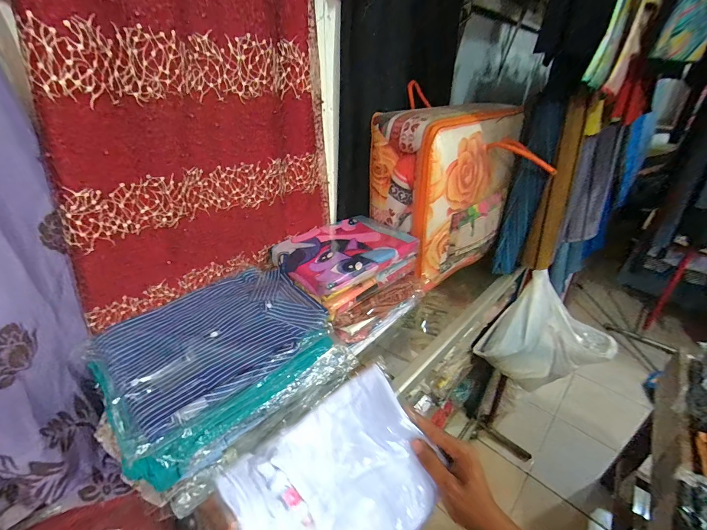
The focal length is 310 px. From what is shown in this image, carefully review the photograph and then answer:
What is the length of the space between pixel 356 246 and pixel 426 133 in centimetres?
28.3

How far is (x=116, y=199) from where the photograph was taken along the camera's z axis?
0.452 metres

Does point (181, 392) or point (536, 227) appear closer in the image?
point (181, 392)

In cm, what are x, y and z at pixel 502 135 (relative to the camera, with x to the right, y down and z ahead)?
(40.2, -34.8, 84.0)

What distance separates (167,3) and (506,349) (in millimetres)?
1293

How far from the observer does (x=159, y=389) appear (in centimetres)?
44.4

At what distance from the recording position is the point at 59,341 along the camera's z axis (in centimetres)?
45.5

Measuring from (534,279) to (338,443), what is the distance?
3.258 feet

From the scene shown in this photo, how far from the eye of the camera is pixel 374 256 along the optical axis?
0.667m

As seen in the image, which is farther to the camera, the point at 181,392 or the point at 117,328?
the point at 117,328

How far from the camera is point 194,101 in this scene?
0.495m

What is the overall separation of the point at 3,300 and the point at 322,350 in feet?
1.407

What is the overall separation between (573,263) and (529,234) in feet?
2.468

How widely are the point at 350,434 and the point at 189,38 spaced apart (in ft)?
2.031

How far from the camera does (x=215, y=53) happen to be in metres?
0.485

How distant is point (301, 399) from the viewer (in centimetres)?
52.2

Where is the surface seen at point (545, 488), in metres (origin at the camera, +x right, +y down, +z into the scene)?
(0.886, 1.031, 1.439)

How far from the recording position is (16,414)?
1.295ft

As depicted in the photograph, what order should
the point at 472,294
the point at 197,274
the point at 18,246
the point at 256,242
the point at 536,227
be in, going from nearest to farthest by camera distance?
1. the point at 18,246
2. the point at 197,274
3. the point at 256,242
4. the point at 536,227
5. the point at 472,294

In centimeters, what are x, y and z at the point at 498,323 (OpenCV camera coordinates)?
(53.3, 21.4, 114.7)

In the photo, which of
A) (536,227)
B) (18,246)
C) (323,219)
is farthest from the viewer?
(536,227)

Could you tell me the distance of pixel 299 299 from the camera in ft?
2.036

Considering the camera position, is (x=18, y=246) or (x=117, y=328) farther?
(x=117, y=328)
